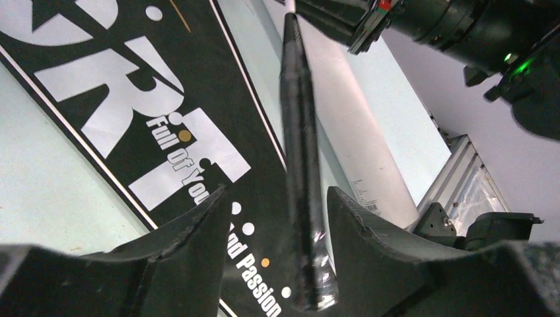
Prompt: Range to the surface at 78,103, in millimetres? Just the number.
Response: 239

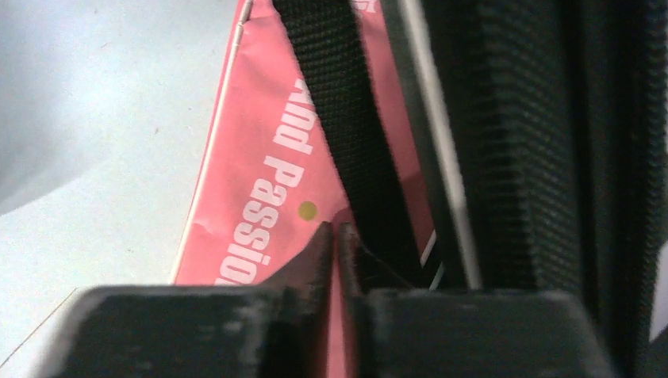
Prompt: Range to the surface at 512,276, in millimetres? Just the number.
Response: 84

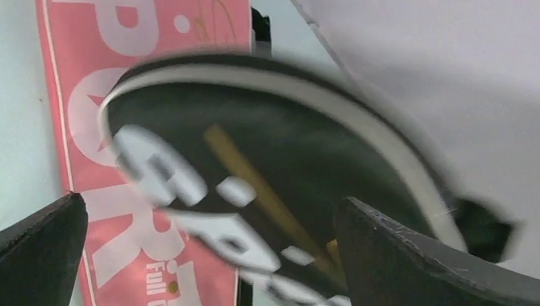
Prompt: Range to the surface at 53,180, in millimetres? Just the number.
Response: 352

